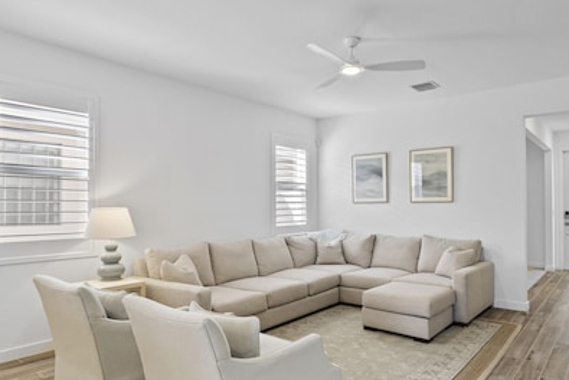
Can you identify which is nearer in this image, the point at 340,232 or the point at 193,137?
the point at 193,137

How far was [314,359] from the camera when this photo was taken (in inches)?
79.9

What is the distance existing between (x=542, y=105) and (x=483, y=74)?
0.92 meters

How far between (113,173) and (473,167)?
4379 mm

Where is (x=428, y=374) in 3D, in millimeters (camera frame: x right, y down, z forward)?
(1134, 1458, 3028)

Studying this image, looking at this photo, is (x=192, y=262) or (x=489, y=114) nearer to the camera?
(x=192, y=262)

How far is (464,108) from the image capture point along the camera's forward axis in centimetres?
537

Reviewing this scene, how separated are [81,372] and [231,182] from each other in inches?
130

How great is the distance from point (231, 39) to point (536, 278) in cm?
637

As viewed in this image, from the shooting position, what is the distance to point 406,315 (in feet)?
12.6

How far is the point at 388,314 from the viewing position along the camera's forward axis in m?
3.97

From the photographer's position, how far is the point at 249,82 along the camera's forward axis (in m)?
4.96

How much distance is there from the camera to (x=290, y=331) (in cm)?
416

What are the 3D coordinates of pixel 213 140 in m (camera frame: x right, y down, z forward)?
(-0.90, -0.62, 5.27)

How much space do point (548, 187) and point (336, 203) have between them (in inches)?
171

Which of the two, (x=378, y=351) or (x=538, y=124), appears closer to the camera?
(x=378, y=351)

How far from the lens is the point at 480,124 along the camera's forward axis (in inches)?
206

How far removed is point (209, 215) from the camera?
5139 mm

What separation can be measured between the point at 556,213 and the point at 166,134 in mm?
7325

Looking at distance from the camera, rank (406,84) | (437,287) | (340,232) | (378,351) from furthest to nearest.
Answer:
1. (340,232)
2. (406,84)
3. (437,287)
4. (378,351)

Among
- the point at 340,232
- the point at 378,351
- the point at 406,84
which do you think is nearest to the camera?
the point at 378,351

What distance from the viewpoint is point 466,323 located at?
422 centimetres

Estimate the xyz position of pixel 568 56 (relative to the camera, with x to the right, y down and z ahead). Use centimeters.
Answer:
(283, -131, 401)
